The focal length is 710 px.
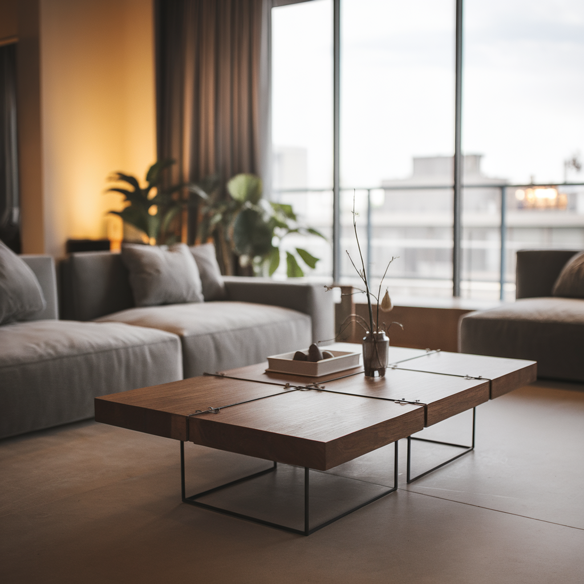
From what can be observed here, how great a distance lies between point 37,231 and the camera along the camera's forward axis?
219 inches

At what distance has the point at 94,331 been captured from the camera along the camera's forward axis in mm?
2986

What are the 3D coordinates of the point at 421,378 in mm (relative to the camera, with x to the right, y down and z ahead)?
(419, 282, 2312)

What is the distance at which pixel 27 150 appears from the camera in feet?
18.4

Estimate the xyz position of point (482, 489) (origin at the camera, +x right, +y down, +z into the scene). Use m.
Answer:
(0.57, 0.59, 2.11)

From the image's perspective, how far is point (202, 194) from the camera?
17.7 ft

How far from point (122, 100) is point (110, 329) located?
3701 mm

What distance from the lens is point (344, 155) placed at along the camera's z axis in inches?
222

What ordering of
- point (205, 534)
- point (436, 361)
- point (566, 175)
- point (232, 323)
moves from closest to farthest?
point (205, 534), point (436, 361), point (232, 323), point (566, 175)

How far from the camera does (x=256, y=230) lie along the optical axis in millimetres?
5223

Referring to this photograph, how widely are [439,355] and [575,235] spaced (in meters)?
3.03

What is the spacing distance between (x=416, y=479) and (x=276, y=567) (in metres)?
0.72

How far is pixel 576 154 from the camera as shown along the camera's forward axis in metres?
4.92

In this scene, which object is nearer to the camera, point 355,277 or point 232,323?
point 232,323

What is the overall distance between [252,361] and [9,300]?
3.81 ft

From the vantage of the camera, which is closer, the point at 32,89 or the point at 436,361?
the point at 436,361

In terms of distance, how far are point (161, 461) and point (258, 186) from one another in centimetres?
331

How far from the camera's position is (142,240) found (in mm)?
6047

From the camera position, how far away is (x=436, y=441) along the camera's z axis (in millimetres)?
2604

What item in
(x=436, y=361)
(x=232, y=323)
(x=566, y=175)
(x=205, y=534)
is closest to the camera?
(x=205, y=534)

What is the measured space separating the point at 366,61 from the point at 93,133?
231 centimetres

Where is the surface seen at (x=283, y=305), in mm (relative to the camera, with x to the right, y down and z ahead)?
(-50, 78, 3990)

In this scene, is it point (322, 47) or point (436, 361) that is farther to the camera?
point (322, 47)
